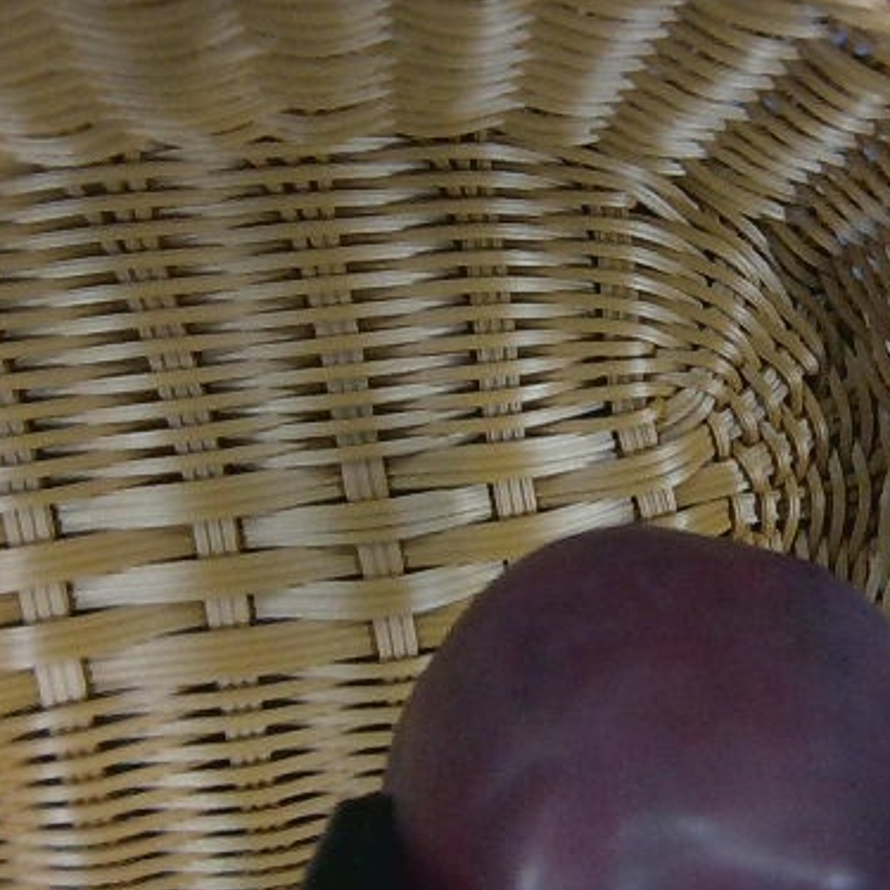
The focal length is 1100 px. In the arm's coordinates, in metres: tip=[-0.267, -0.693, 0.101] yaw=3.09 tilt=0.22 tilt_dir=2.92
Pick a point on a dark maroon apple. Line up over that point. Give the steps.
Dark maroon apple: pixel (679, 779)
Going straight down, the gripper lands at: (667, 834)
Offset right in the image ≈ -0.006 m
Offset up in the image ≈ 0.023 m
Image right, in the arm's axes = (cos(yaw), sin(yaw)) = (cos(3.09), sin(3.09)) = (-0.999, 0.052)
Image up, in the arm's axes = (-sin(yaw), cos(yaw)) = (-0.052, -0.999)
Move = offset right × image right + offset up × image up = -0.006 × (-0.999, 0.052) + 0.023 × (-0.052, -0.999) = (0.005, -0.023) m
Target = tip + move = (-0.267, -0.693) + (0.005, -0.023) = (-0.262, -0.716) m
Length of the move = √(0.005² + (-0.023)²) = 0.024 m
Lined up to begin with (within 0.02 m)? 0.024 ≥ 0.02, so no
